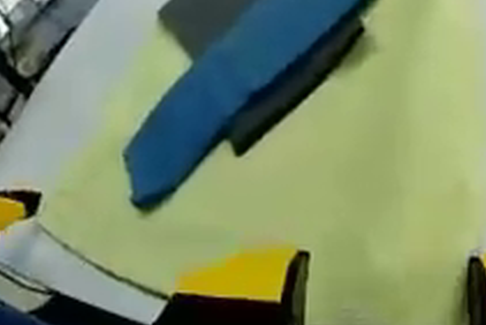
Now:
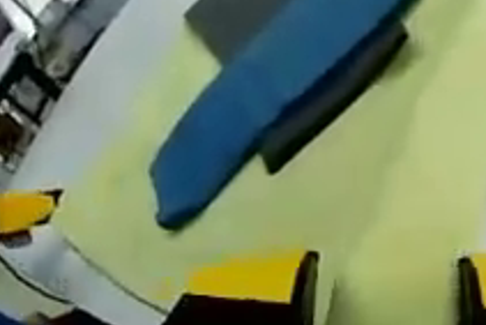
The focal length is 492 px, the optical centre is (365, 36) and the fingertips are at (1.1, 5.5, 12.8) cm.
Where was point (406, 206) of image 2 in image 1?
[370, 192]
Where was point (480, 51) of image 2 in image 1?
[434, 48]
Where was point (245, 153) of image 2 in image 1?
[214, 138]
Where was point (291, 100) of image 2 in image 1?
[257, 89]
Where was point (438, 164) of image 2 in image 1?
[399, 152]
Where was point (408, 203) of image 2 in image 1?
[372, 189]
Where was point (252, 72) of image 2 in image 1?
[221, 65]
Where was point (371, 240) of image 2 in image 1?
[339, 224]
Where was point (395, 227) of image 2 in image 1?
[361, 211]
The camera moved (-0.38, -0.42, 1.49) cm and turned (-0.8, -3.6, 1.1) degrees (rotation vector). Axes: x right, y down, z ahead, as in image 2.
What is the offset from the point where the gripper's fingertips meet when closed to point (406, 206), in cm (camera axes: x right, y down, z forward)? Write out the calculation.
Same point in image 1: (370, 192)
Lens distortion: too large to triangulate
Depth by eye ≈ 14.0 cm
Right of the camera ≈ 1.2 cm
Down from the camera ≈ 5.1 cm
Offset = (right, down, depth) - fingertips = (1.2, 5.1, 14.0) - (1.1, 5.5, 12.8) = (0.1, -0.4, 1.2) cm
Would the fingertips close on that exact spot? maybe
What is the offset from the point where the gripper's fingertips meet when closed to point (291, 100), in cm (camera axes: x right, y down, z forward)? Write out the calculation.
Same point in image 1: (257, 89)
Lens distortion: too large to triangulate
Depth by eye ≈ 23.8 cm
Right of the camera = (x - centre x) × depth / focal length = (291 - 365) × 23.8 / 492 = -3.6 cm
Down from the camera = (y - centre y) × depth / focal length = (100 - 36) × 23.8 / 492 = 3.1 cm
Offset = (right, down, depth) - fingertips = (-3.6, 3.1, 23.8) - (1.1, 5.5, 12.8) = (-4.7, -2.4, 11.0) cm
Would the fingertips close on that exact spot? no
